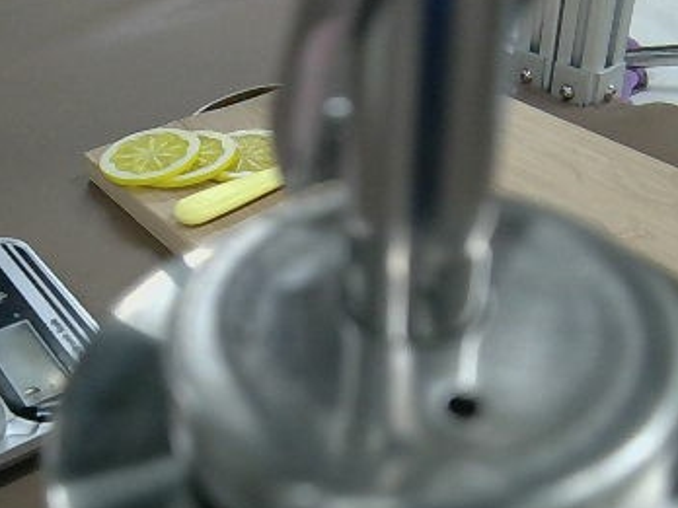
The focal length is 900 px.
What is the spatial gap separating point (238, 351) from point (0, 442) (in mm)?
257

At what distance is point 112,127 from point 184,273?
503 millimetres

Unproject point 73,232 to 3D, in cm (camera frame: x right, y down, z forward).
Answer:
(-14.6, -1.2, 48.8)

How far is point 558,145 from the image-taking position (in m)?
0.520

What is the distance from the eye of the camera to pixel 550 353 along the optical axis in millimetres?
103

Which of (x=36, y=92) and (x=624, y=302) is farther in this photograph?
(x=36, y=92)

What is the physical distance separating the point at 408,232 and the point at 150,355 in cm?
4.0

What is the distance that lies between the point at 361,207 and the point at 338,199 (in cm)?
2.6

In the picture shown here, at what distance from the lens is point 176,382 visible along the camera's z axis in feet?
0.333

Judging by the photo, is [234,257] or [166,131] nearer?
[234,257]

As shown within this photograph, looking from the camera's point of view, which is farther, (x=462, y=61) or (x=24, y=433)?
(x=24, y=433)

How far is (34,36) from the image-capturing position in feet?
2.432

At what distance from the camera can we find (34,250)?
0.473 metres

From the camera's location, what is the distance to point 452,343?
0.340 ft

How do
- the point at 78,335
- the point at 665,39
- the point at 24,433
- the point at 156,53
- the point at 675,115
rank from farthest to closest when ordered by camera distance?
the point at 665,39, the point at 156,53, the point at 675,115, the point at 78,335, the point at 24,433

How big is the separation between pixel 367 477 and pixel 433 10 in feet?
0.149

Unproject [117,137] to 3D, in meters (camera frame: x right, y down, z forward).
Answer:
(-0.143, -0.076, 0.584)

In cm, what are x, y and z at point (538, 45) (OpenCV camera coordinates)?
(12.6, -13.2, 59.7)

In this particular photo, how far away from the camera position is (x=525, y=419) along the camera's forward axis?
0.313ft

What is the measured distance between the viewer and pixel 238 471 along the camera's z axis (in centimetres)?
9.3

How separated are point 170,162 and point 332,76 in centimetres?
39.6

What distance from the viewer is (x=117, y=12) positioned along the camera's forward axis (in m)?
0.783

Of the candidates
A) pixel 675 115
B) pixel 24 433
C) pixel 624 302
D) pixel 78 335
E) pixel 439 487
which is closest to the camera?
pixel 439 487
